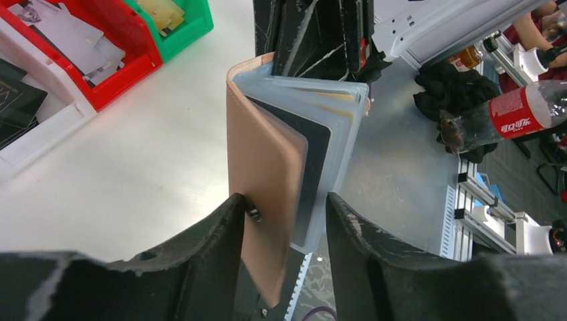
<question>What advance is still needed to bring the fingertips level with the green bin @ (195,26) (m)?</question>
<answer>0.386 m</answer>
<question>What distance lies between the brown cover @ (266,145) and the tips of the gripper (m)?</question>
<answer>0.037 m</answer>
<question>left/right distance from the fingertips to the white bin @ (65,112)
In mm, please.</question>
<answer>263 mm left</answer>
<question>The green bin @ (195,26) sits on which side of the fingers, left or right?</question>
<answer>left</answer>
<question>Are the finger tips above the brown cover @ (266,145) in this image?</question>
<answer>no</answer>
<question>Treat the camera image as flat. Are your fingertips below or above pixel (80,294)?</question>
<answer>above</answer>
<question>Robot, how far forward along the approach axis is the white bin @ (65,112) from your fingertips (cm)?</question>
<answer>18.4 cm</answer>
